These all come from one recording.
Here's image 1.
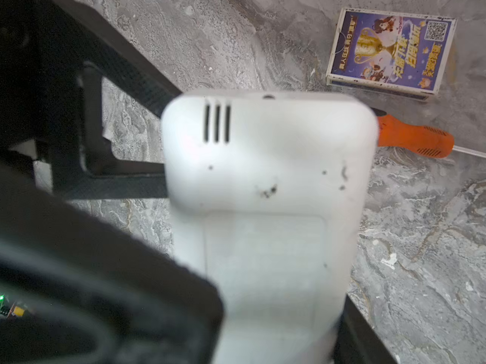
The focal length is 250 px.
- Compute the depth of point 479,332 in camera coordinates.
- 205 mm.
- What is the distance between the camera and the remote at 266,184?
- 62 mm.
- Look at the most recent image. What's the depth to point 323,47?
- 234 mm.
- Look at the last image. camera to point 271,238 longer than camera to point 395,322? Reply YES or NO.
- NO.
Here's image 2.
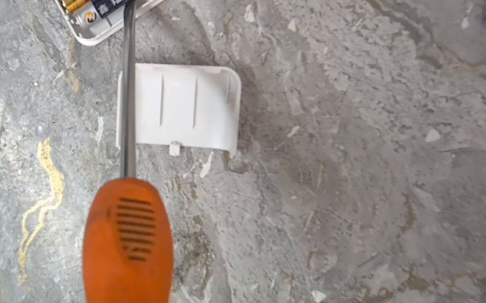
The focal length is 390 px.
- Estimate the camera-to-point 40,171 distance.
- 180 mm.
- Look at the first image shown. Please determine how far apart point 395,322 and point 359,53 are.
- 225 mm.
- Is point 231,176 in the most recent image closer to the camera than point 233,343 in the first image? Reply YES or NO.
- NO.
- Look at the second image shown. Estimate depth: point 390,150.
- 206 mm.
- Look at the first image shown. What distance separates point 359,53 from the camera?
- 207 mm.
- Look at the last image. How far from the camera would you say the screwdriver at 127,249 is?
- 87 mm.
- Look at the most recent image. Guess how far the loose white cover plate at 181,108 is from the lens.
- 181 mm.
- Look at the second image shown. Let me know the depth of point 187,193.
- 195 mm.
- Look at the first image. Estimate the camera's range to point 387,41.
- 200 mm.
